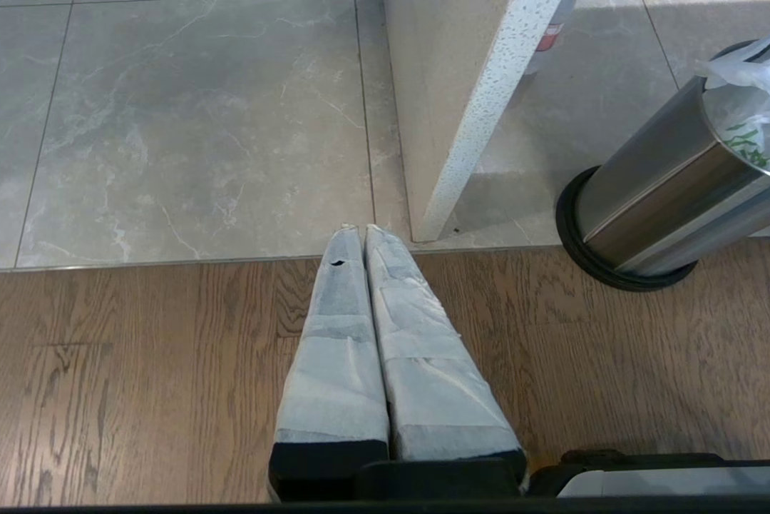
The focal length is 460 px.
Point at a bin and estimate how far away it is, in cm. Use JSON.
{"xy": [654, 200], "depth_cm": 61.8}
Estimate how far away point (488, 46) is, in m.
0.410
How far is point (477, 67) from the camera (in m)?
0.438
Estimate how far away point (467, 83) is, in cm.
47.3
